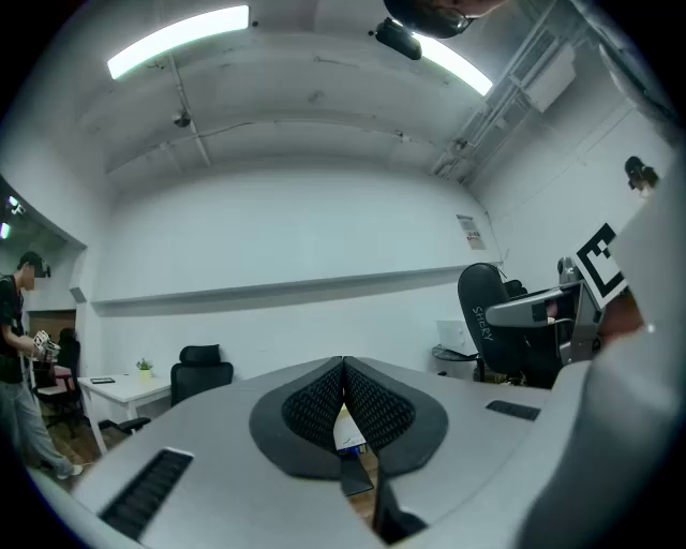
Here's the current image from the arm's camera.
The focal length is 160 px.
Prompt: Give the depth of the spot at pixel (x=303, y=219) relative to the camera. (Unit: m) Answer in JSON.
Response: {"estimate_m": 1.423}

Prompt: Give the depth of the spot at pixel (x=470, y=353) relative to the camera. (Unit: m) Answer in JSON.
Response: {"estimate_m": 0.863}

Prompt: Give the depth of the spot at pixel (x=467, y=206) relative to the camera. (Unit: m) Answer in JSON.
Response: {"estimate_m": 2.151}

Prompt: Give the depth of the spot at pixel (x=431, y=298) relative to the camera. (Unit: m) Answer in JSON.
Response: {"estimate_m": 1.593}

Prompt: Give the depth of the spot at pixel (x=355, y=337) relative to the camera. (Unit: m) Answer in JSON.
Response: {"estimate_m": 1.327}

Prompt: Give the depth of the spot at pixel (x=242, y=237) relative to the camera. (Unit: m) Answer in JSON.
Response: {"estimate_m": 1.249}

